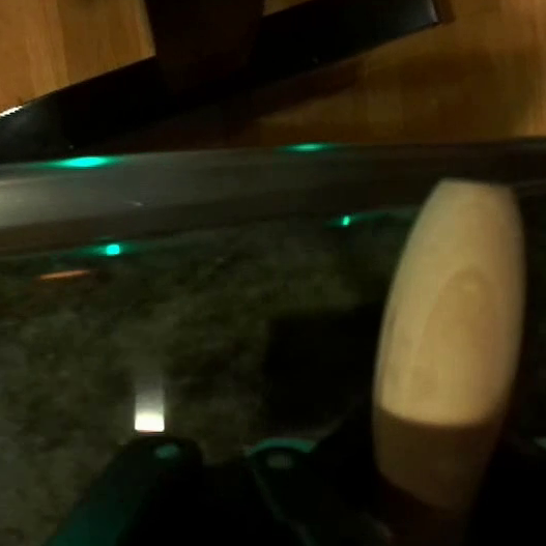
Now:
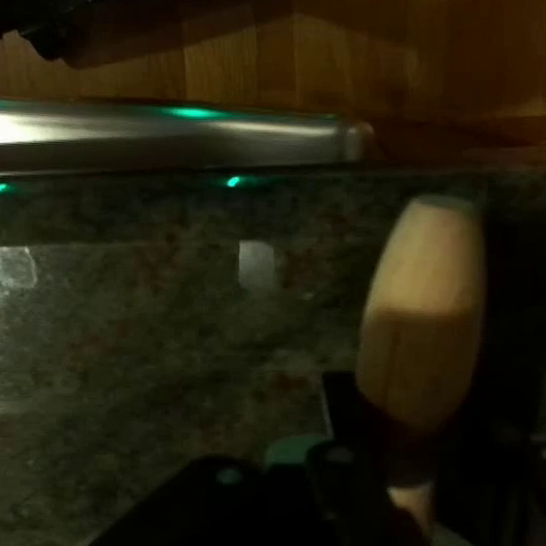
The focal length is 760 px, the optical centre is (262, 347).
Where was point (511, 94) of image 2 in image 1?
hidden
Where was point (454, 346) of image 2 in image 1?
moved
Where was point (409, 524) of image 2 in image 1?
on the gripper
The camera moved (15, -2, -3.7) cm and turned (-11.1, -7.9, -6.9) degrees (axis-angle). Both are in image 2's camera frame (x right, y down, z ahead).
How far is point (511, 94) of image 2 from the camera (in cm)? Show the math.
Match in image 1: hidden, so can't triangulate
Estimated depth ≈ 106.5 cm
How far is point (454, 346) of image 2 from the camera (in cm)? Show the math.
Match in image 1: it moved, so can't triangulate
Estimated depth ≈ 15.4 cm
